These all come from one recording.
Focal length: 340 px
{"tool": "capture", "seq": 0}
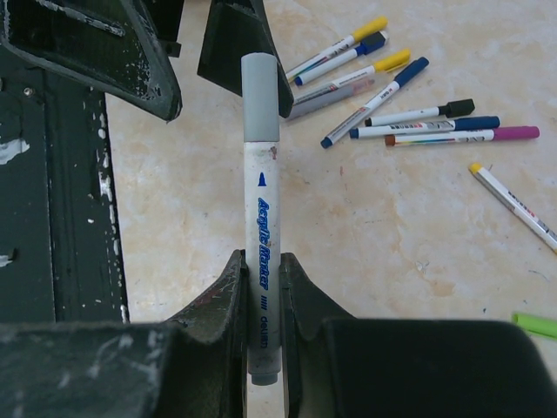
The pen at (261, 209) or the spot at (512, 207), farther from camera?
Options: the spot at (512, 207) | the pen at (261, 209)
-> the spot at (512, 207)
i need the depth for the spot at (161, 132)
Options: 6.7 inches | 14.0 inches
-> 14.0 inches
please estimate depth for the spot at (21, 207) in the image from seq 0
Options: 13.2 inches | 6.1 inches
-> 13.2 inches
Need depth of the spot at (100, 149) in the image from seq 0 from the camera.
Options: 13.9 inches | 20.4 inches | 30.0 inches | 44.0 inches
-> 13.9 inches
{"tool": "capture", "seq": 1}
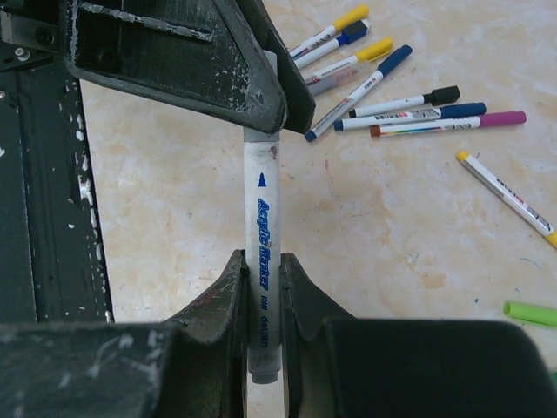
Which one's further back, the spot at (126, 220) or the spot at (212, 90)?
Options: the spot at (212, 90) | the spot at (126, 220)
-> the spot at (126, 220)
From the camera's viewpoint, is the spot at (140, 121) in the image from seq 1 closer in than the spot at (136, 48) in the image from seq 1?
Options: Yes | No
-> No
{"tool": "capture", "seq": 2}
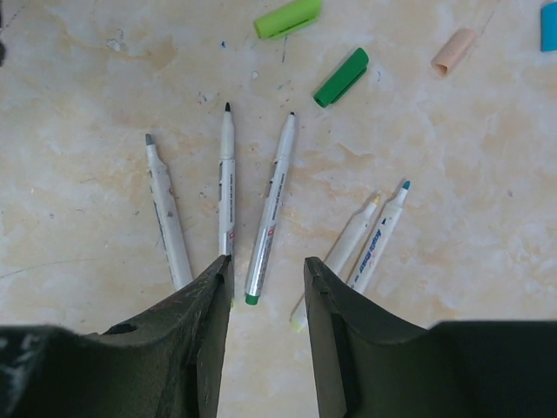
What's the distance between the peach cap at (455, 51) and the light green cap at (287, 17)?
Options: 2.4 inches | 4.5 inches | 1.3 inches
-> 4.5 inches
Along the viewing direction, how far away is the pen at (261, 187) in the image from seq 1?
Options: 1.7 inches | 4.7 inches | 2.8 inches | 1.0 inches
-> 4.7 inches
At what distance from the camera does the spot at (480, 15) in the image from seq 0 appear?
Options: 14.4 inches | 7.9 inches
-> 14.4 inches
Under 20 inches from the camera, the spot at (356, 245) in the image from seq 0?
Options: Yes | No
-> Yes
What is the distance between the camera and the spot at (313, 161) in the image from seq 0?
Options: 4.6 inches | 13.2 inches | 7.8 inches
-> 13.2 inches
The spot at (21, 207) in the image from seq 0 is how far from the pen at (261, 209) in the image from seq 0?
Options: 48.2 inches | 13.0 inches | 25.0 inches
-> 13.0 inches
